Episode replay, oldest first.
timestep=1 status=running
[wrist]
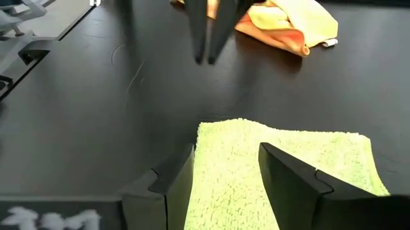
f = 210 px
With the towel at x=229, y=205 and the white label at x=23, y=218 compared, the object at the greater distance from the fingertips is the white label.
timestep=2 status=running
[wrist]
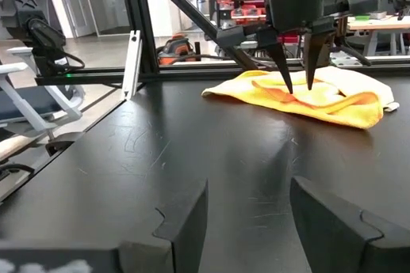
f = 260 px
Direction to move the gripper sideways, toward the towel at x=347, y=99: right.
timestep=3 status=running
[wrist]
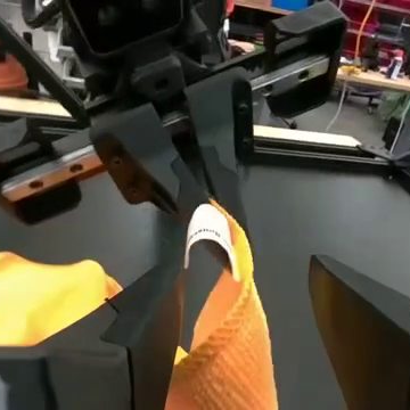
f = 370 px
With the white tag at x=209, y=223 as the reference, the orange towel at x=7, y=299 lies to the left in the picture.
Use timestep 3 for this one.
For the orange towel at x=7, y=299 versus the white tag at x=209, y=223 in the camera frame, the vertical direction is down.
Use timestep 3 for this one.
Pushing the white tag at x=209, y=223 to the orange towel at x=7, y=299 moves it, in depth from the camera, farther
